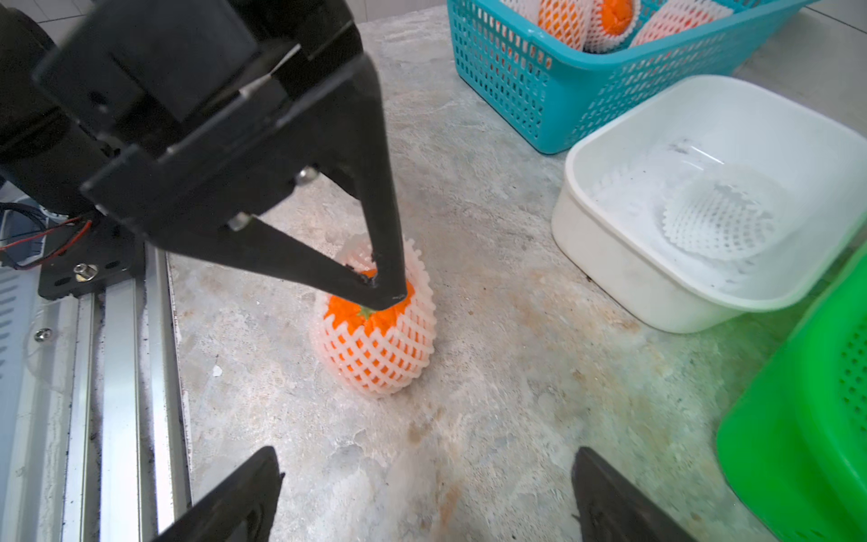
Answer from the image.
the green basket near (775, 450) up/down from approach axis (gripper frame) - Down 1.9 inches
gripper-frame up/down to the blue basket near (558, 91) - Up 4.4 inches
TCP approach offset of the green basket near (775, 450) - 1.6 inches
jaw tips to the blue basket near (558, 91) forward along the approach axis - 9.9 inches
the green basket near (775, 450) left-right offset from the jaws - Right 7.0 inches
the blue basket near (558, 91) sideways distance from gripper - Right 4.7 inches
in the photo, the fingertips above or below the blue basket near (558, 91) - Below
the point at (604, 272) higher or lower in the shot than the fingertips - Higher
